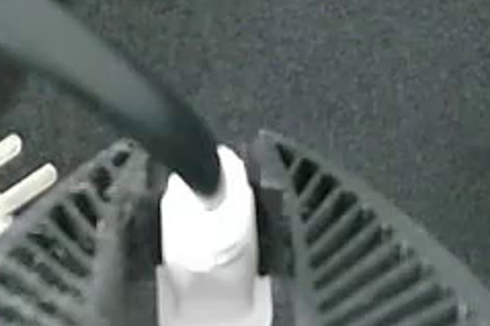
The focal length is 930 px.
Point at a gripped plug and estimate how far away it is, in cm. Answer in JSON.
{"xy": [214, 275], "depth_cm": 11.9}
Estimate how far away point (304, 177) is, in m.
0.124
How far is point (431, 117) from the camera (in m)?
0.210
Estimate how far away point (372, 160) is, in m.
0.207
